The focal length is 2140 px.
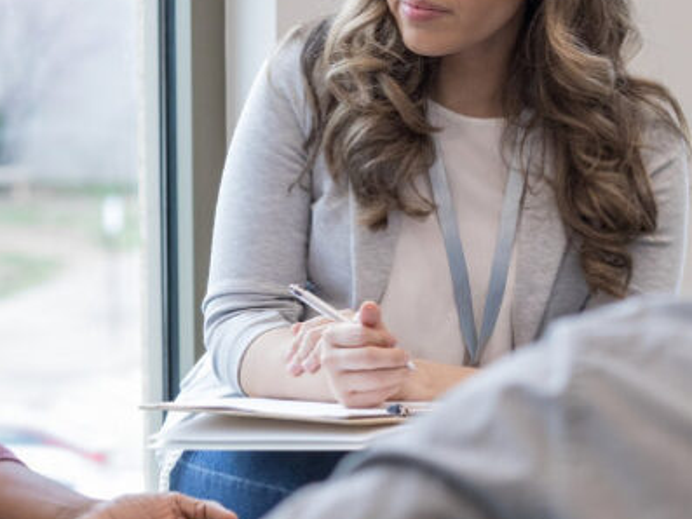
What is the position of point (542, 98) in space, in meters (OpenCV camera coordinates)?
(0.23, -0.19, 2.50)

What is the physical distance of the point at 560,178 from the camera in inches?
96.9

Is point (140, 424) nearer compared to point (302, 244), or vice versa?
point (302, 244)

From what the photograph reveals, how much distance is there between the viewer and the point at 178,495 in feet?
6.67

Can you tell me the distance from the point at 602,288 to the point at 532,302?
8cm

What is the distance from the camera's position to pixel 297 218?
2.49 m

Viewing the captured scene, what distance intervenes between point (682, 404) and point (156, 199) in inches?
86.4

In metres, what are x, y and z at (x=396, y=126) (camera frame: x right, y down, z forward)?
(0.06, -0.15, 2.47)

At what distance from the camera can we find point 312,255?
2.51 m

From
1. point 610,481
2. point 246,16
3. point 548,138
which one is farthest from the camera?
point 246,16

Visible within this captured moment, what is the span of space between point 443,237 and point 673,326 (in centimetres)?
146

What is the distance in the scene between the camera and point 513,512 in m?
0.96

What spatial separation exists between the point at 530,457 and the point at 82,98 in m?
2.17

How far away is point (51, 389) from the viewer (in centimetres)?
312

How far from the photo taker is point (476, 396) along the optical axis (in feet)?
3.23

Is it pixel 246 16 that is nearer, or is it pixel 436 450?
pixel 436 450

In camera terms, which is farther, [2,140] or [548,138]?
[2,140]

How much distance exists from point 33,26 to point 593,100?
0.89m

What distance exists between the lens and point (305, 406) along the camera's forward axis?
2147 millimetres

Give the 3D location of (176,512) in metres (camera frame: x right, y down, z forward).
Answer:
(-0.16, 0.24, 2.03)

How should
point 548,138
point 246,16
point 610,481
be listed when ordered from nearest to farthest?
point 610,481 → point 548,138 → point 246,16

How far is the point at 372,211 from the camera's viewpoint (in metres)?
2.43

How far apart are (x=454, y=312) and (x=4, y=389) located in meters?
0.90
